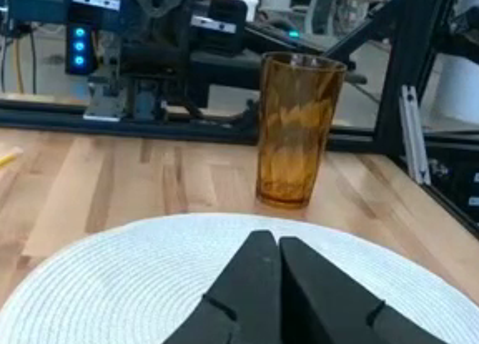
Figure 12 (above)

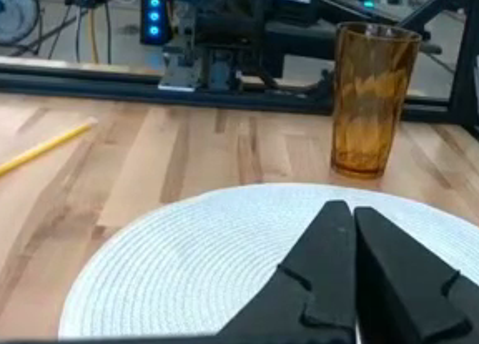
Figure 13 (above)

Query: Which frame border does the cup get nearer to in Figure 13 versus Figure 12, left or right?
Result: Right.
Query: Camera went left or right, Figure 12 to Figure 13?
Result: Left.
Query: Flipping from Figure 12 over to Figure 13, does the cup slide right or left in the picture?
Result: Right.
